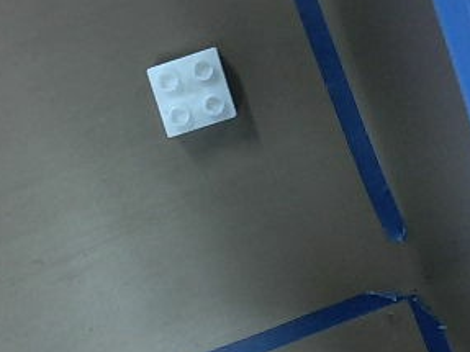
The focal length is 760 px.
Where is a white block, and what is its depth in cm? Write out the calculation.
Location: (189, 84)
Opposite edges: (180, 57), (202, 126)
Span in pixels = √((202 - 180)² + (126 - 57)²) = 72 px
Real span ≈ 3.2 cm
Depth = focal length × real span / span in pixels = 760 × 3.2 / 72 = 33.8 cm
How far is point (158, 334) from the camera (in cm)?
36.4
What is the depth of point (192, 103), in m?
0.342
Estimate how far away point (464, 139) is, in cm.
34.8
